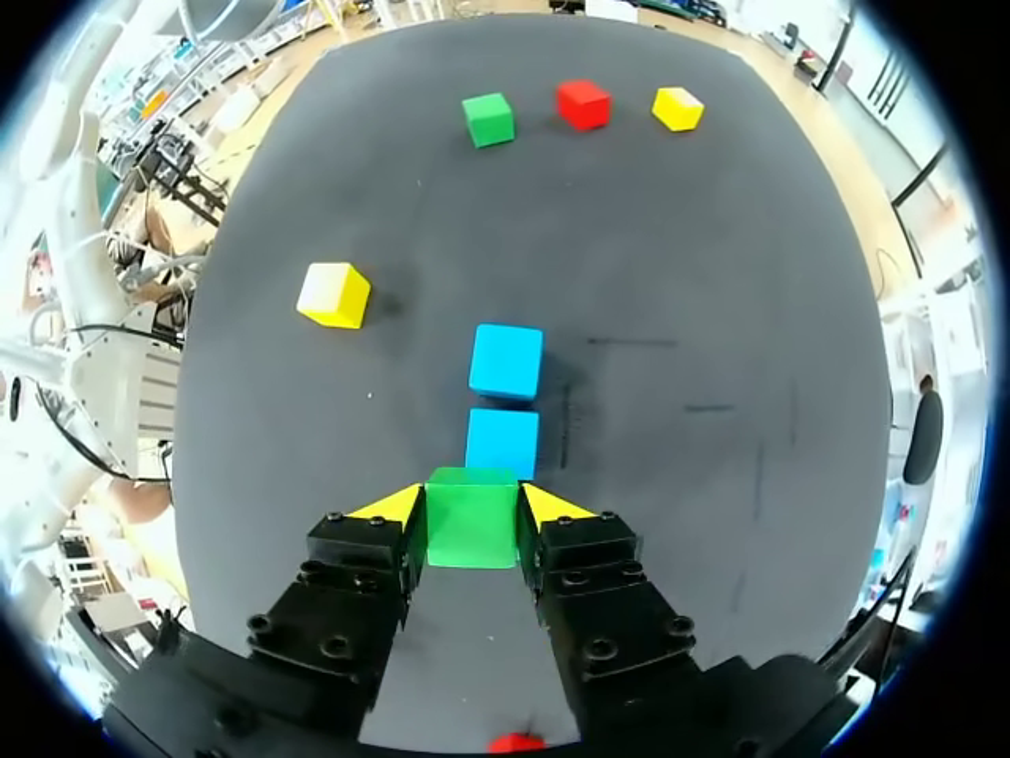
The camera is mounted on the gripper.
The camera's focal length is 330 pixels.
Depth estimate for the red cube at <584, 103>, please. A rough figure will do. 18cm.
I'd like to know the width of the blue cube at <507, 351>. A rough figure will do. 3cm.
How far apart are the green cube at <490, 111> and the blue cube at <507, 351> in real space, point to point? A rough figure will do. 18cm.
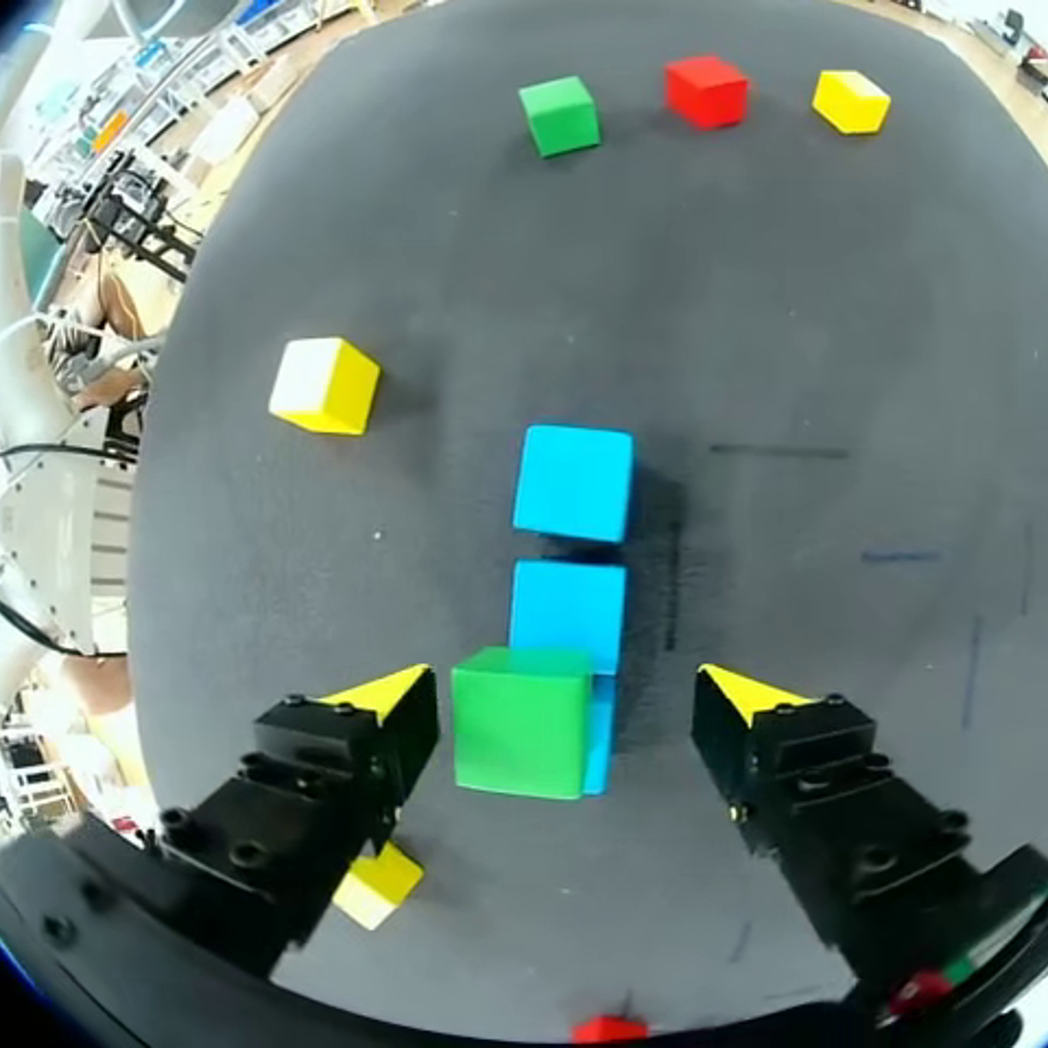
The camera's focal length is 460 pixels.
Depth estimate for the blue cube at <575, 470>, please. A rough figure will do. 13cm.
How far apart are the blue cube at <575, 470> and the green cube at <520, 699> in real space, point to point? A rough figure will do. 6cm.
